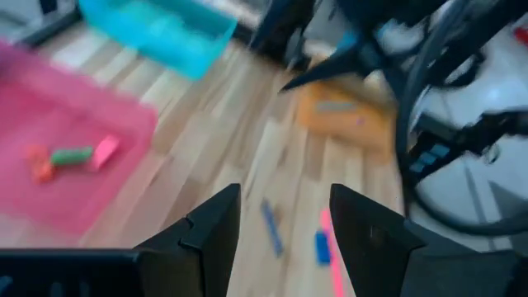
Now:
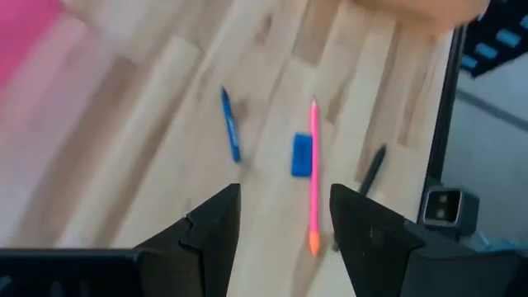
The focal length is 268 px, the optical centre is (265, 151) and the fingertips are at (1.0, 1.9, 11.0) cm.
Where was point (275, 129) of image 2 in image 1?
[301, 228]
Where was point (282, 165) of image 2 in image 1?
[310, 256]
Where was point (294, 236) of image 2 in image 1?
out of view
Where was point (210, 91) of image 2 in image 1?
[253, 204]
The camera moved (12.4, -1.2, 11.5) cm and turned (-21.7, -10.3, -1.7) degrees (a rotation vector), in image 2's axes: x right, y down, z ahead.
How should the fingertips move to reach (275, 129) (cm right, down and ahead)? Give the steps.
Match in image 1: (301, 228)
Lens distortion: small
Corrected for the turn = (301, 228) rotated by (21.7, 10.3, 1.7) degrees = (349, 127)
Disparity in x = 349 − 275 = 74 px
Pixels from centre = 349 − 265 = 84 px
Depth = (focal length × move right − pixels from centre × move ahead) / disparity = (268 × 12.4 − 84 × 11.5) / 74 = (3323.2 − 966) / 74 = 2357.2 / 74 = 31.9 cm
Right of the camera = (x − centre x) × depth / focal length = (275 − 265) × 31.9 / 268 = 1.2 cm
Down from the camera = (y − centre y) × depth / focal length = (129 − 151) × 31.9 / 268 = -2.6 cm
From the fingertips = (right, down, depth) − fingertips = (1.2, -2.6, 31.9) − (1.0, 1.9, 11.0) = (0.2, -4.5, 20.9) cm
Is that point where the fingertips would close? no
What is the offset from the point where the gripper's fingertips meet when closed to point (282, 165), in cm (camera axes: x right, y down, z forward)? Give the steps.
Match in image 1: (310, 256)
Lens distortion: small
Corrected for the turn = (310, 256) rotated by (21.7, 10.3, 1.7) degrees = (355, 153)
Disparity in x = 355 − 282 = 73 px
Pixels from centre = 355 − 265 = 90 px
Depth = (focal length × move right − pixels from centre × move ahead) / disparity = (268 × 12.4 − 90 × 11.5) / 73 = (3323.2 − 1035) / 73 = 2288.2 / 73 = 31.3 cm
Right of the camera = (x − centre x) × depth / focal length = (282 − 265) × 31.3 / 268 = 2.0 cm
Down from the camera = (y − centre y) × depth / focal length = (165 − 151) × 31.3 / 268 = 1.6 cm
From the fingertips = (right, down, depth) − fingertips = (2.0, 1.6, 31.3) − (1.0, 1.9, 11.0) = (1.0, -0.3, 20.3) cm
Is that point where the fingertips would close? no
